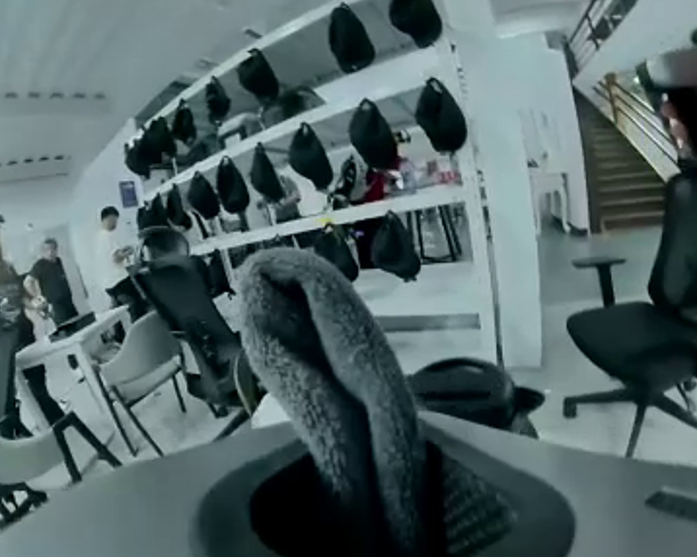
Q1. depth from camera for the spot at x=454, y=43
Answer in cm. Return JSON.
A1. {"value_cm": 113.9}

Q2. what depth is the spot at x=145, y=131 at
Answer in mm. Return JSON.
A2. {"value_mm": 1451}

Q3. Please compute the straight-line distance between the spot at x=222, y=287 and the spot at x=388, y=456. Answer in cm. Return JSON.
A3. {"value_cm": 162.6}

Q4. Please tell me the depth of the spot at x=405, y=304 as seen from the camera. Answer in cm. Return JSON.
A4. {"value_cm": 117.5}

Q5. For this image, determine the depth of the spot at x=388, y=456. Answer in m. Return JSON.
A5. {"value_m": 0.079}

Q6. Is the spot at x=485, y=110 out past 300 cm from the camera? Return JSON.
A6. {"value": false}

